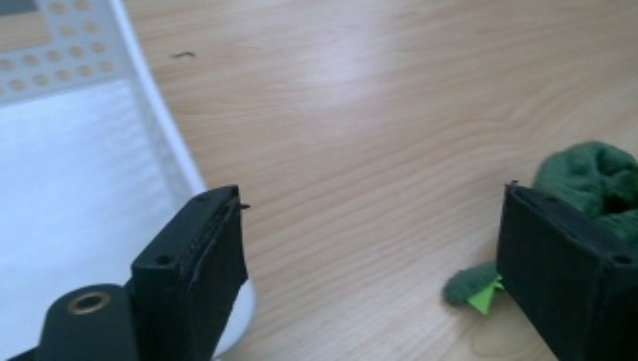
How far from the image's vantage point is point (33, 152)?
0.896 ft

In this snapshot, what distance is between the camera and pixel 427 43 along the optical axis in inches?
15.35

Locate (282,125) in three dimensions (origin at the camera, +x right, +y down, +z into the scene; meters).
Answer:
(-0.027, -0.040, 0.309)

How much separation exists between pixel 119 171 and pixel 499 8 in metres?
0.402

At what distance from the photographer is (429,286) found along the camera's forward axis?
23.3cm

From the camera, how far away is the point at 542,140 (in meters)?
0.315

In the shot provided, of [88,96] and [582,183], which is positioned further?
[88,96]

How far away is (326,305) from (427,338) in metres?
0.055

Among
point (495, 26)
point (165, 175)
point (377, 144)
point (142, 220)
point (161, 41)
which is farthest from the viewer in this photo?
point (495, 26)

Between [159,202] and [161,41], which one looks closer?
[159,202]

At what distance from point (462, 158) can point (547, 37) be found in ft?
0.690

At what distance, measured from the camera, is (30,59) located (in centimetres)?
28.3

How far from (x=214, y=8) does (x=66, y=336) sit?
0.397 m

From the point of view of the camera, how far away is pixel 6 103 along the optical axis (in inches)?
11.56

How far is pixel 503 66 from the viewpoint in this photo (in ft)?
1.232

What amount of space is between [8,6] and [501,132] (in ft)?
1.111

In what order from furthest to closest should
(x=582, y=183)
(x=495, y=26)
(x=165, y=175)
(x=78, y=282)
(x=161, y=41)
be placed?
(x=495, y=26) → (x=161, y=41) → (x=165, y=175) → (x=78, y=282) → (x=582, y=183)

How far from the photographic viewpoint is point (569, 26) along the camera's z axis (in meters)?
0.430

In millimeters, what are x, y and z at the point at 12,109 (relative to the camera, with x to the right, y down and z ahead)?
(-211, -49, 294)

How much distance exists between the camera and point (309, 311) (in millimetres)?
220

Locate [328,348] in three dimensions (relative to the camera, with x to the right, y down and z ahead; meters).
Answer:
(0.005, 0.084, 0.208)

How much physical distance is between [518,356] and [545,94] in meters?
0.235

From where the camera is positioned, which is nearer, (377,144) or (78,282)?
(78,282)
